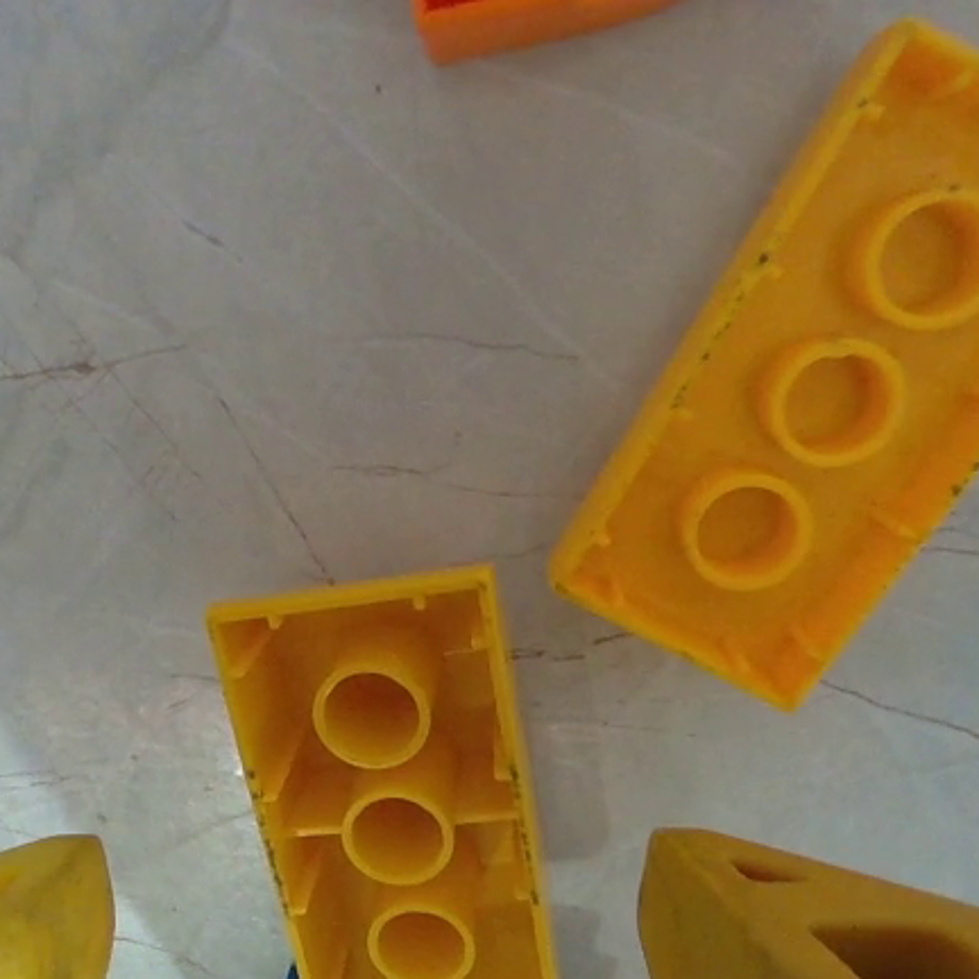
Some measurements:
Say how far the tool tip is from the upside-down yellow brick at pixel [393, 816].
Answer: 1.5 cm in a straight line.
